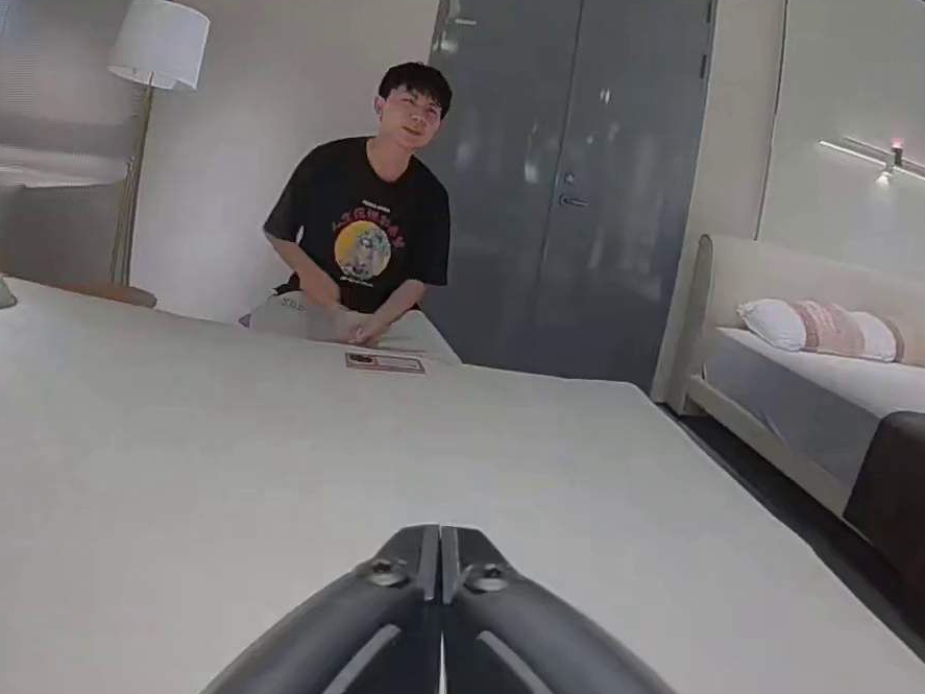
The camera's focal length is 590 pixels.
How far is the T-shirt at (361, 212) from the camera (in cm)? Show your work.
Physical size ≈ 52.9 cm
Opposite edges: (304, 159), (438, 284)
Size in the image = √((438 − 304)² + (284 − 159)²) = 183 px
Depth = focal length × physical size ÷ size in the image = 590 × 52.9 ÷ 183 = 170.6 cm
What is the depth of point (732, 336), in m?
2.563
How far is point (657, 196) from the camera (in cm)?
292.6
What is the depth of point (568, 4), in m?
2.763
